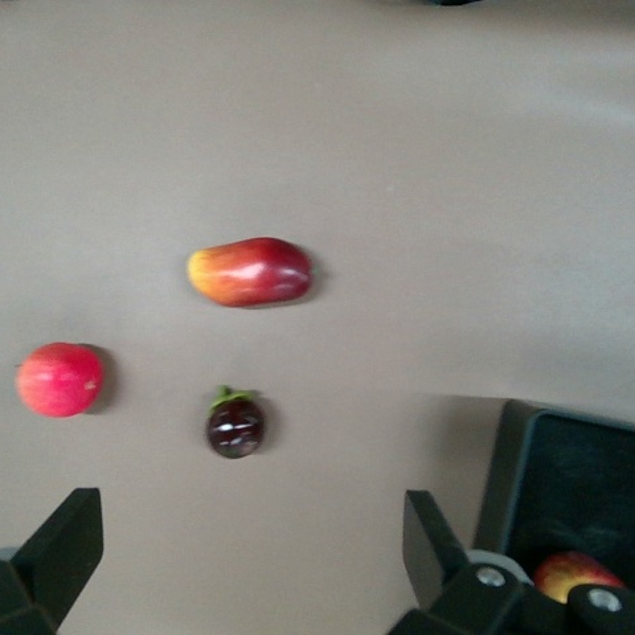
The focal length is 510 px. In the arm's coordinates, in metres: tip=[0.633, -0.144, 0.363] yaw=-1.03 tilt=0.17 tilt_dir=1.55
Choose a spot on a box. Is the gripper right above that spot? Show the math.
Box: at (512, 463)
Going straight down, the gripper lands at: (326, 383)
Offset right in the picture ≈ 0.157 m
Offset up in the picture ≈ -0.056 m
Picture right, in the arm's axes = (cos(yaw), sin(yaw)) = (cos(-1.03), sin(-1.03)) = (0.515, -0.857)
Picture up, in the arm's axes = (-sin(yaw), cos(yaw)) = (0.857, 0.515)
Move = offset right × picture right + offset up × picture up = 0.157 × (0.515, -0.857) + (-0.056) × (0.857, 0.515) = (0.033, -0.163) m
Goal = tip + move = (0.633, -0.144) + (0.033, -0.163) = (0.666, -0.307) m
Length of the move = √(0.033² + (-0.163)²) = 0.166 m
Lined up (within 0.02 m)? 0.166 ≥ 0.02, so no
